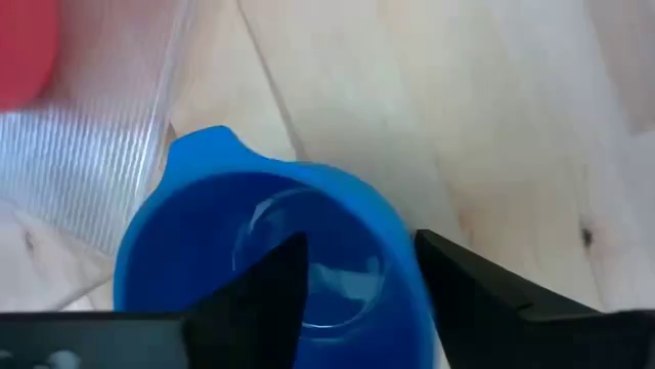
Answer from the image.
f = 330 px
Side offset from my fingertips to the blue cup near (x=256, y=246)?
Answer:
Close to 4 centimetres to the left.
